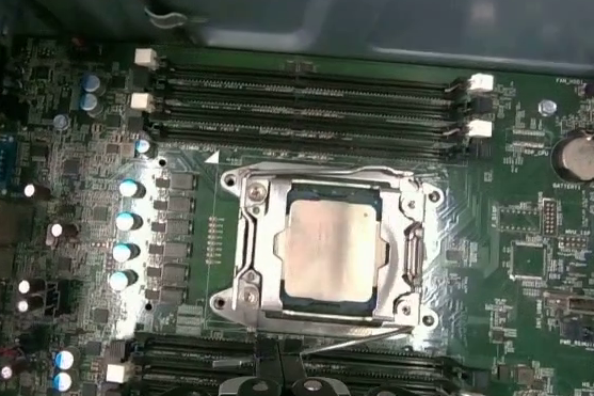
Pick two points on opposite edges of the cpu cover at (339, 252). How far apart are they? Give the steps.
Physical size: about 8.3 cm
Endpoints: (236, 245), (424, 258)
Apparent size = sqrt((424 - 236)^2 + (258 - 245)^2) = 188 px
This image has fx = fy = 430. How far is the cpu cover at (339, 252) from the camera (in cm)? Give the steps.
Distance from the camera = focal length * physical size / apparent size = 430 * 8.3 / 188 = 19.0 cm
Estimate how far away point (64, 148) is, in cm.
19.7
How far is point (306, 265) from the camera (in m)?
0.185
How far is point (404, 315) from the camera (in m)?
0.183
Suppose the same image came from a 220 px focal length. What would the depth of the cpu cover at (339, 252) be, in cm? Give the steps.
Distance from the camera = focal length * physical size / apparent size = 220 * 8.3 / 188 = 9.7 cm
